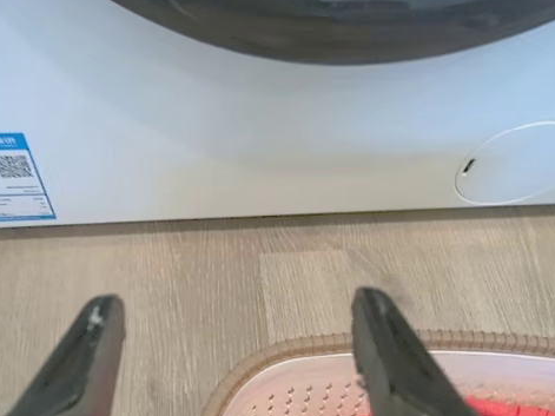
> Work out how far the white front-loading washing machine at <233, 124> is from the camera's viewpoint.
0.440m
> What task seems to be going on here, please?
Possibly handling laundry
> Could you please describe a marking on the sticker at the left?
The sticker has a black-and-white QR code on it.
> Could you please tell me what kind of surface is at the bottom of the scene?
A wood-look floor
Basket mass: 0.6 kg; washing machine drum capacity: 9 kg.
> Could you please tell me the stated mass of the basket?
0.6 kg
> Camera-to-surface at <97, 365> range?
0.083m
